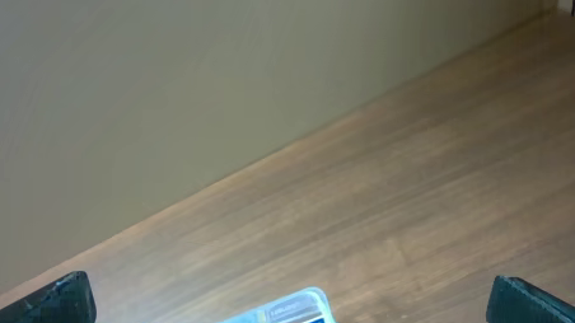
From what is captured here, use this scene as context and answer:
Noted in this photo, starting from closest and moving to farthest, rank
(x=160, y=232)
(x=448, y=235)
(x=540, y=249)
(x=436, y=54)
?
1. (x=540, y=249)
2. (x=448, y=235)
3. (x=436, y=54)
4. (x=160, y=232)

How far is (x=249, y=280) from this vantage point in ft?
2.17

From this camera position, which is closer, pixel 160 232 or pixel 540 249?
pixel 540 249

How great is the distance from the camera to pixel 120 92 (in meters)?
0.65

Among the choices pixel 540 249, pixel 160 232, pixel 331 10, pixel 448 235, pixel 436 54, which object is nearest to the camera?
pixel 540 249

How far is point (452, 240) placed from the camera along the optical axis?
562 millimetres

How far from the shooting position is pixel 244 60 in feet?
2.19

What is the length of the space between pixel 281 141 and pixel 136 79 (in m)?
0.29

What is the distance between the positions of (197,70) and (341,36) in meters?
0.24

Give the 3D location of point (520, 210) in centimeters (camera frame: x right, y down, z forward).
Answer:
(31.6, 6.6, 54.8)

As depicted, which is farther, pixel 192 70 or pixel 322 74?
pixel 322 74

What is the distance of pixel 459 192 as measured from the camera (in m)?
0.60

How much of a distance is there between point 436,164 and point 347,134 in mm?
185

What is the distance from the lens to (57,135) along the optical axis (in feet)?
2.21

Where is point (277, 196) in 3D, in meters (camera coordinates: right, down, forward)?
(-0.016, 0.062, 0.750)

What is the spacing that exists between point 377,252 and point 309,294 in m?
0.15

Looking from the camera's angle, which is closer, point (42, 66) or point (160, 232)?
point (42, 66)

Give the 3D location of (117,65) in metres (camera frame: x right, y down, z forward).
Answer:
(-0.253, -0.144, 0.616)

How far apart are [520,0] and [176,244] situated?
782mm

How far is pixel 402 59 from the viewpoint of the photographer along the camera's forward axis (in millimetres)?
750

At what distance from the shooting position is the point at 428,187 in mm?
631

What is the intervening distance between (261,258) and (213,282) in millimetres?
90

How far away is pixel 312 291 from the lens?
0.49 metres
